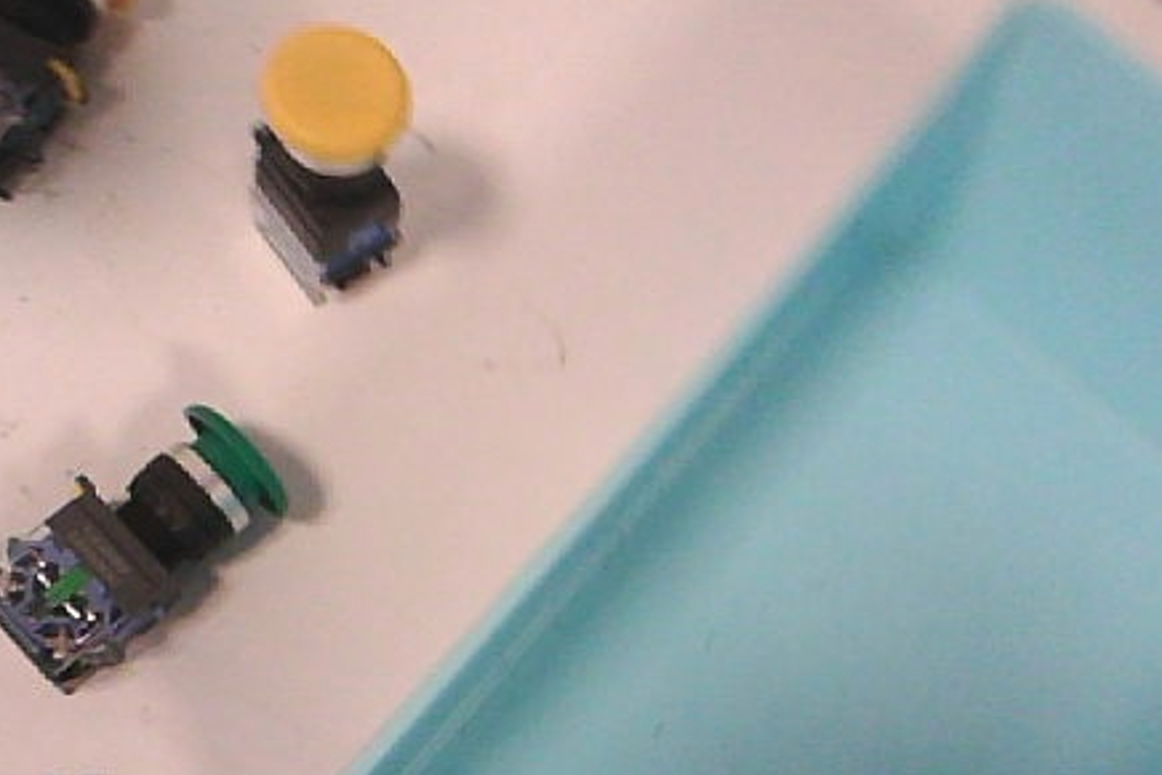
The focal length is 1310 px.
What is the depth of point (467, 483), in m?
0.376
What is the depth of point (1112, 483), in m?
0.411
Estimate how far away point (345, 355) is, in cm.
38.1
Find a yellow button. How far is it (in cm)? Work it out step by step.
Location: (337, 97)
Edge pixels: (283, 41), (388, 147)
Size in pixels = √((388 - 283)² + (147 - 41)²) = 149 px
Actual size ≈ 3.6 cm
Depth = focal length × actual size / size in pixels = 1310 × 3.6 / 149 = 31.7 cm
